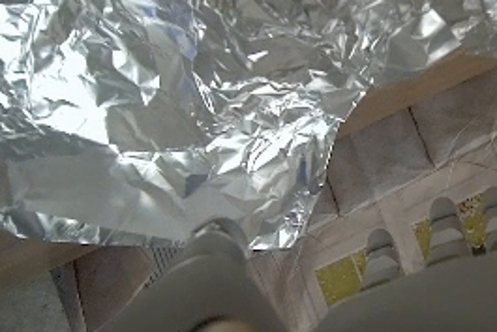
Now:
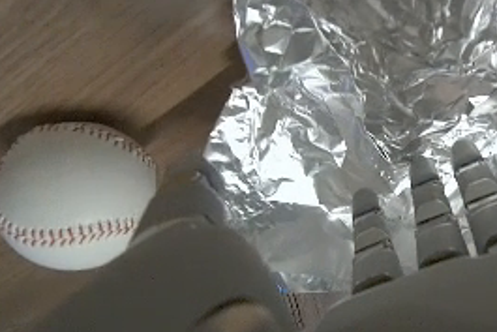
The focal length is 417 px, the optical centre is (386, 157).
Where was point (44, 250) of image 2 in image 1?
out of view
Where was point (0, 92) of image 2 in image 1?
out of view
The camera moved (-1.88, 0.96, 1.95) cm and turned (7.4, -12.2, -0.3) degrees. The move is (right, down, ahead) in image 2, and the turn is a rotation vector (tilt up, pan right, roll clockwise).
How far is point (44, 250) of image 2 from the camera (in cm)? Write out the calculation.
Match in image 1: out of view, so can't triangulate
Depth ≈ 19.9 cm
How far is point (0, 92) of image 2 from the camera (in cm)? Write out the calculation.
Match in image 1: out of view, so can't triangulate
Depth ≈ 19.2 cm
